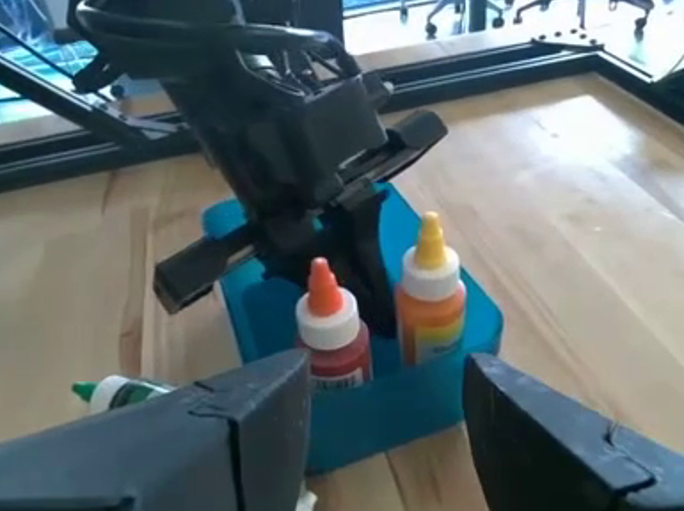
How much more must the gripper move forward for its fingers to be level with the small bottle at (429, 291)? Tell me briefly. Answer: About 15.0 cm along the axis.
To grab the small bottle at (429, 291), do I steer left or right? Answer in a sentence. Answer: I'd say right.
